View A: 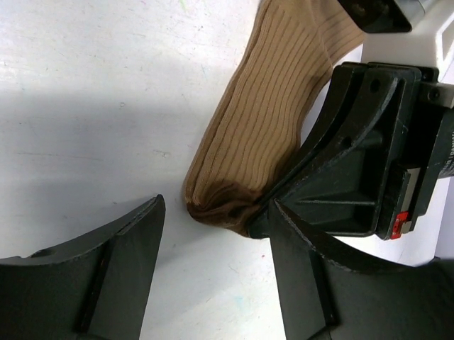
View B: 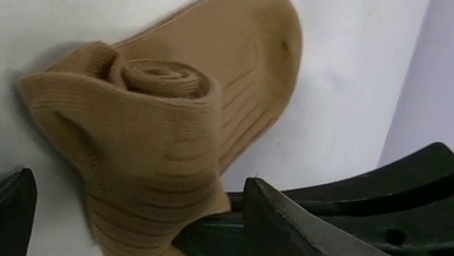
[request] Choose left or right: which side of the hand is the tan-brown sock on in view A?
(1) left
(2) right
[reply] 2
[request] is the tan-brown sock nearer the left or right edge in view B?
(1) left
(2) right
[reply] 1
